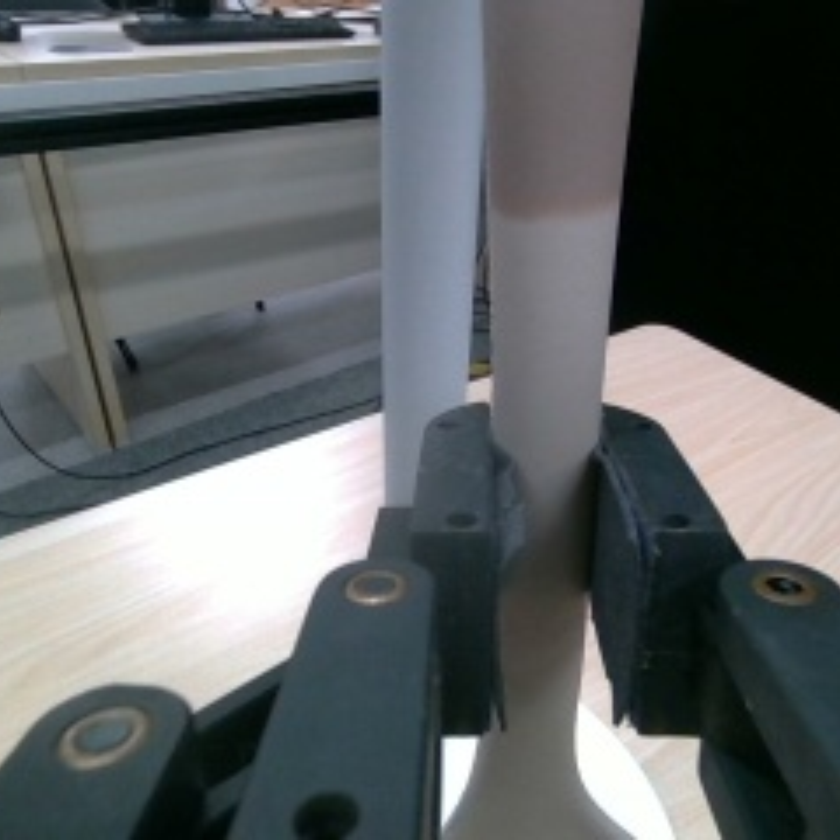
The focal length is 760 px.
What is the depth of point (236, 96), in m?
1.029
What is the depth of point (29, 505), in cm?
137.3
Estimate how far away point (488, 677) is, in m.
0.077
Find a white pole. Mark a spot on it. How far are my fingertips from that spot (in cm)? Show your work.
Where the fingertips would meet: at (530, 470), depth ≈ 11.4 cm
White pole: at (432, 229), depth ≈ 14.1 cm
Ahead = object depth - fingertip depth = 14.1 - 11.4 = 2.7 cm
Right of the fingertips ≈ -1.6 cm
Down from the fingertips ≈ -4.3 cm
Distance = √(ahead² + right² + down²) = √(2.7² + (-1.6)² + (-4.3)²) = 5.3 cm
